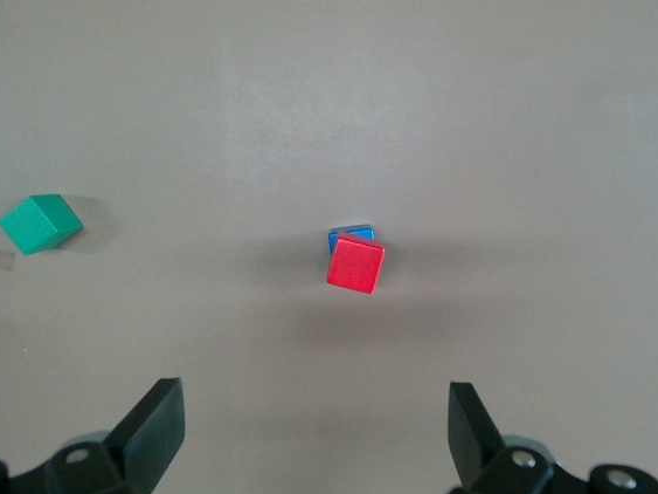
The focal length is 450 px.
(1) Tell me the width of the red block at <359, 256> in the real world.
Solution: 5.0 cm wide.
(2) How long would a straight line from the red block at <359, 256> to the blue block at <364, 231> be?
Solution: Close to 5.1 cm.
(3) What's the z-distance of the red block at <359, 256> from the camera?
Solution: 45.4 cm from the camera.
